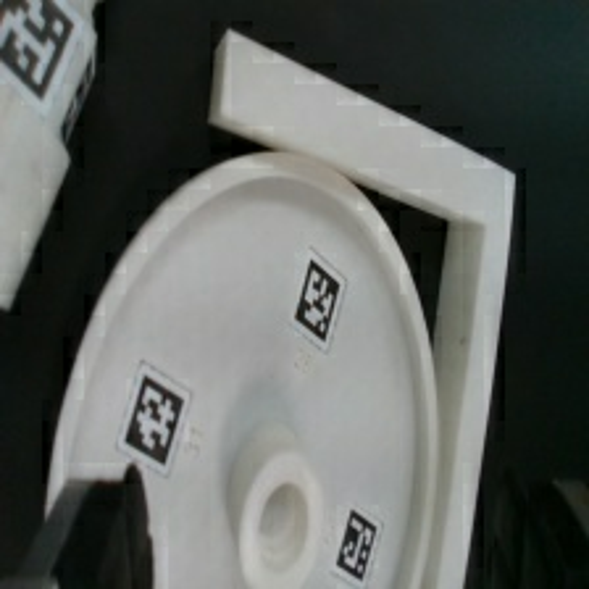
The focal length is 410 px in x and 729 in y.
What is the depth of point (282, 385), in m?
0.221
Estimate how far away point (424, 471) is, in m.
0.248
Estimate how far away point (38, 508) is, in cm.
18.9
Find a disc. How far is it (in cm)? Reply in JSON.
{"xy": [261, 353], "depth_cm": 21.6}
